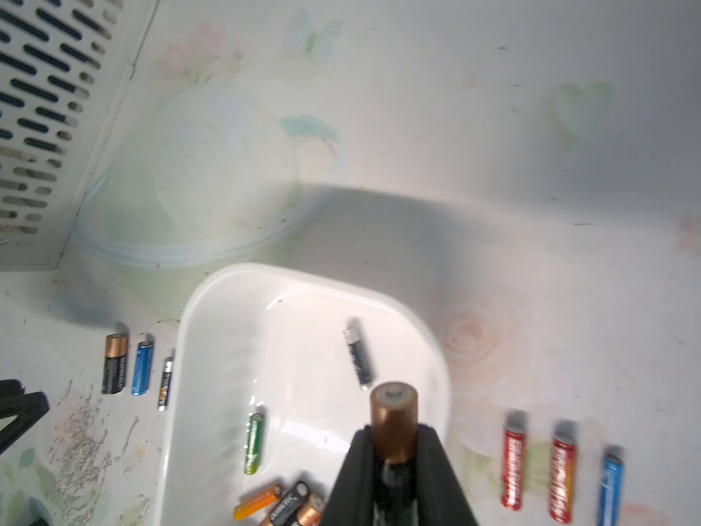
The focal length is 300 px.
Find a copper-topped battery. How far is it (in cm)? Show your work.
Location: (394, 395)
Edges: (371, 422), (417, 422)
Size in pixels = 417 − 371 = 46 px
Physical size ≈ 1.3 cm
Distance from the camera = focal length × physical size ÷ size in pixels = 300 × 1.3 ÷ 46 = 8.5 cm
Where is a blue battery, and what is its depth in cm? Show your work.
Location: (146, 347)
Edges: (138, 394), (146, 341)
Size in pixels = √((146 − 138)² + (394 − 341)²) = 54 px
Physical size ≈ 4.6 cm
Distance from the camera = focal length × physical size ÷ size in pixels = 300 × 4.6 ÷ 54 = 25.6 cm
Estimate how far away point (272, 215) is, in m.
0.246
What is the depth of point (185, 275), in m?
0.267
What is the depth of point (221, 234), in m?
0.257
